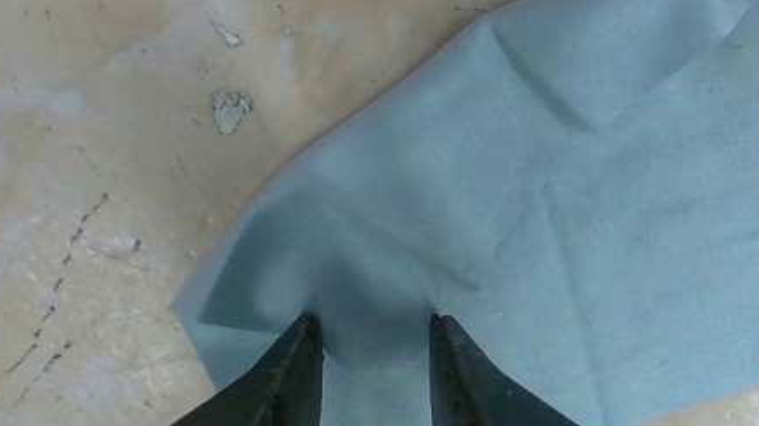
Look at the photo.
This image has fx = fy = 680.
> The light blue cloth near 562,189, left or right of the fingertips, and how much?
1.6 inches to the right
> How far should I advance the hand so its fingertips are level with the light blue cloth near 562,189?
0.9 inches
